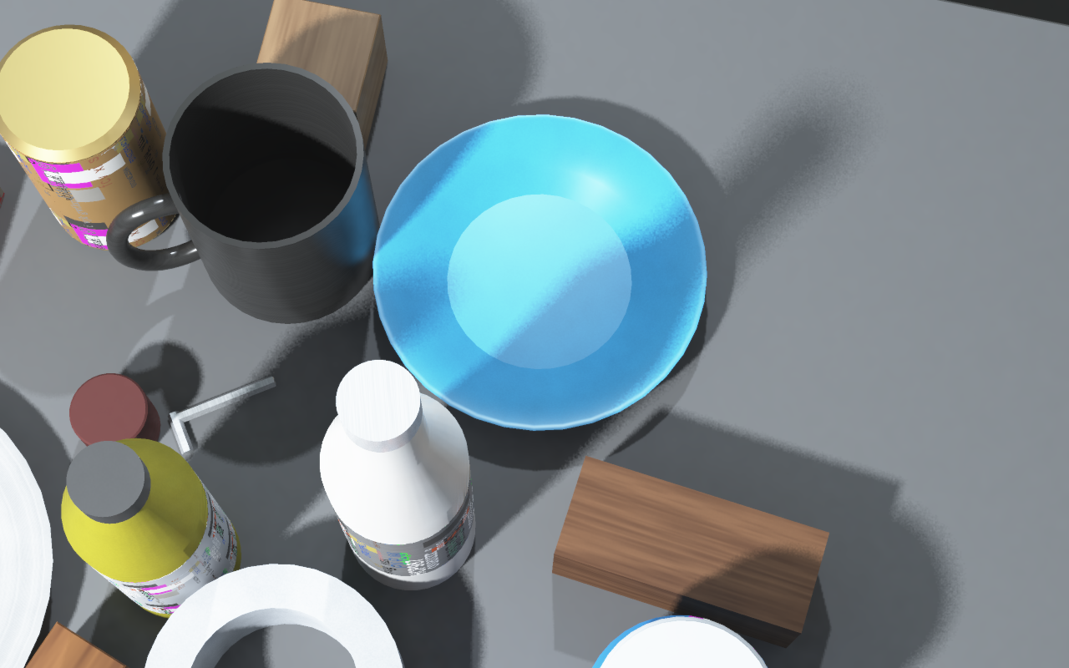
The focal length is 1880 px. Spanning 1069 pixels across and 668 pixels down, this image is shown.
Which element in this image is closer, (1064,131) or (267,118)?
(267,118)

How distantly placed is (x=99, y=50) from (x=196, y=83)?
13.0cm

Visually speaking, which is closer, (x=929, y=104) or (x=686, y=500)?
(x=686, y=500)

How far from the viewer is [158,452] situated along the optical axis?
0.77m

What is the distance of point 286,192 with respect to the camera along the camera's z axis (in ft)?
3.07

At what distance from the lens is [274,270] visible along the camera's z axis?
84.3 cm

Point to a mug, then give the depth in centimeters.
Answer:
(265, 187), 93.6 centimeters

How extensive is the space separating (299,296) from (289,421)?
0.07m

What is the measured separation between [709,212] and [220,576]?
0.979 ft

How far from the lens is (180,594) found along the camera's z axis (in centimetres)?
82.3

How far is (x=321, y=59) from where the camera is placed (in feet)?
2.96

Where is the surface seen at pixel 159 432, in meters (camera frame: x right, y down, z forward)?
(-0.179, 0.047, 0.900)

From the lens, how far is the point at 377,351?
3.005 ft

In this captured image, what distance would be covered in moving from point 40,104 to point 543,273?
0.25 m

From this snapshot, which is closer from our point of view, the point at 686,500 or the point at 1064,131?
the point at 686,500

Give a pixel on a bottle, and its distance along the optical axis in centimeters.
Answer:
[398, 478], 71.8 centimeters

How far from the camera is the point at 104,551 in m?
0.75

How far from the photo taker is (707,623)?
77.0 centimetres

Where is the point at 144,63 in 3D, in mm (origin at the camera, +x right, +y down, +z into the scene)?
(-198, -138, 960)
